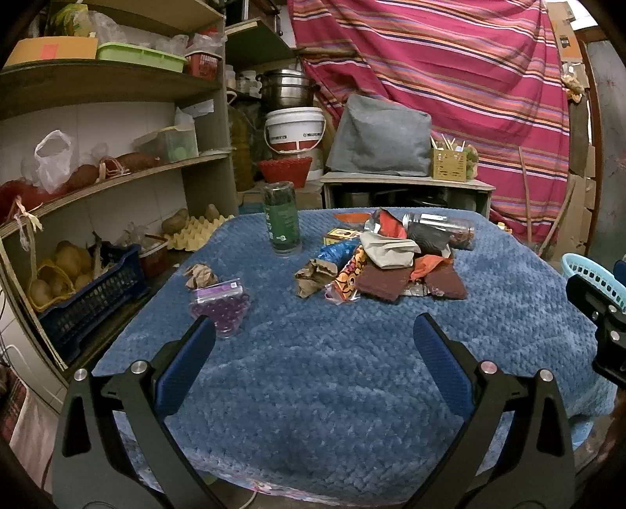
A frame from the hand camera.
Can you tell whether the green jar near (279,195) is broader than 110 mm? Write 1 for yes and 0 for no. 0
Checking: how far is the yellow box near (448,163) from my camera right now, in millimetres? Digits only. 848
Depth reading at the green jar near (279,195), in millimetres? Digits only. 388
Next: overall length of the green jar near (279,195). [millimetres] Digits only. 131
